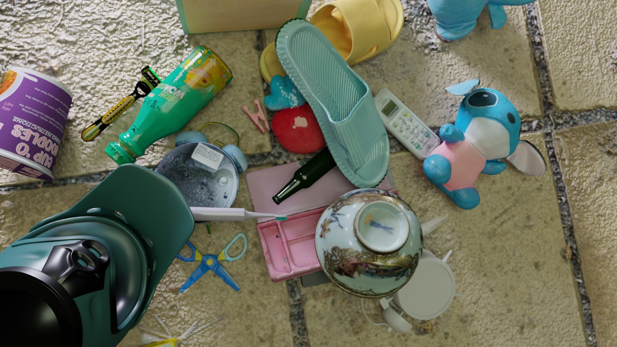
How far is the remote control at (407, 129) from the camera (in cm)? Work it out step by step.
Edges: (374, 97), (431, 151)
True size across the view ≈ 13.0 cm
Size in pixels = sqrt((431 - 374)^2 + (151 - 97)^2) = 79 px
Focal length ≈ 440 px
Distance = focal length * true size / size in pixels = 440 * 13.0 / 79 = 72.4 cm
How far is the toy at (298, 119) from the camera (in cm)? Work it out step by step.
Edges: (272, 76), (310, 153)
True size across the view ≈ 13.1 cm
Size in pixels = sqrt((310 - 272)^2 + (153 - 76)^2) = 86 px
Distance = focal length * true size / size in pixels = 440 * 13.1 / 86 = 67.0 cm
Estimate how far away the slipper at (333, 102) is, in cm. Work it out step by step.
Edges: (290, 20), (380, 183)
True size across the view ≈ 27.0 cm
Size in pixels = sqrt((380 - 290)^2 + (183 - 20)^2) = 186 px
Distance = focal length * true size / size in pixels = 440 * 27.0 / 186 = 63.9 cm
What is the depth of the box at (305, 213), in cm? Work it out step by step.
Edges: (298, 161), (298, 276)
True size across the view ≈ 18.0 cm
Size in pixels = 276 - 161 = 115 px
Distance = focal length * true size / size in pixels = 440 * 18.0 / 115 = 68.9 cm
